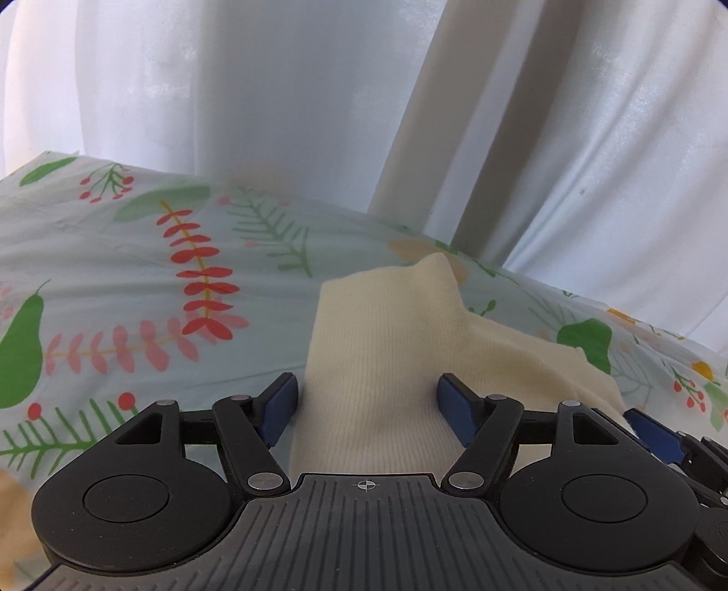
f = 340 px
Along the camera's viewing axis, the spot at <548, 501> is 5.0 cm out.
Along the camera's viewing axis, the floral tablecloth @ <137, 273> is 18.3 cm out.
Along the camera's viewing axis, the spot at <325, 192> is 29.3 cm out.
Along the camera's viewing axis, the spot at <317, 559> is 4.2 cm out.
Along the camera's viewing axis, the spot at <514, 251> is 31.1 cm out.
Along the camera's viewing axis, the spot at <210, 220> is 23.0 cm out.
